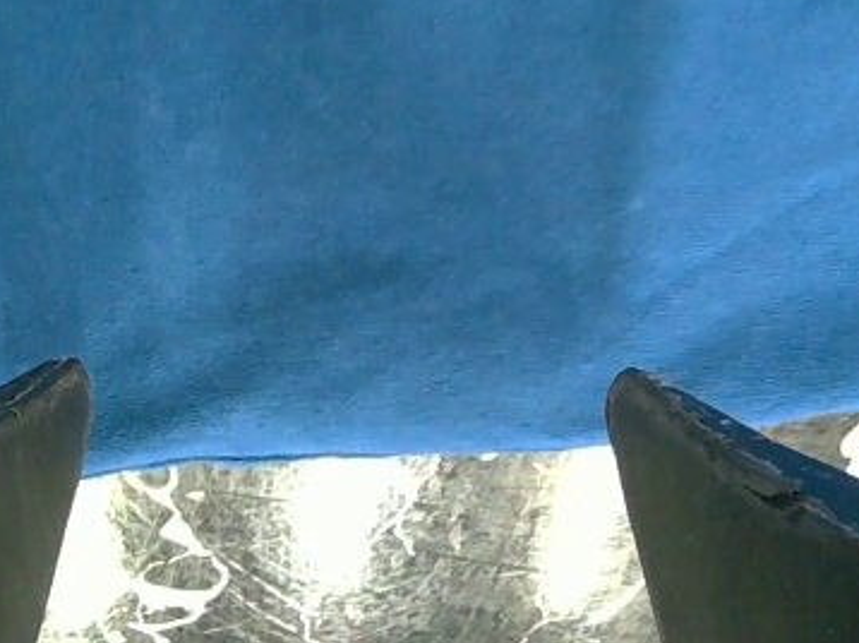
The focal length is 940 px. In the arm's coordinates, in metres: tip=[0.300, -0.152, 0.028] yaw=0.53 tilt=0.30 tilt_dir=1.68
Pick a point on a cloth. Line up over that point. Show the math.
Cloth: pixel (370, 65)
Going straight down, the gripper lands at: (345, 369)
Error right in the picture ≈ 0.004 m
Error up in the picture ≈ 0.051 m
Picture right, in the arm's axes = (cos(yaw), sin(yaw)) = (cos(0.53), sin(0.53)) = (0.863, 0.506)
Picture up, in the arm's axes = (-sin(yaw), cos(yaw)) = (-0.506, 0.863)
Move = error right × picture right + error up × picture up = 0.004 × (0.863, 0.506) + 0.051 × (-0.506, 0.863) = (-0.022, 0.046) m
Goal = tip + move = (0.300, -0.152) + (-0.022, 0.046) = (0.278, -0.106) m
Length of the move = √((-0.022)² + 0.046²) = 0.051 m
Lined up before moving (within 0.02 m)? 0.051 ≥ 0.02, so no
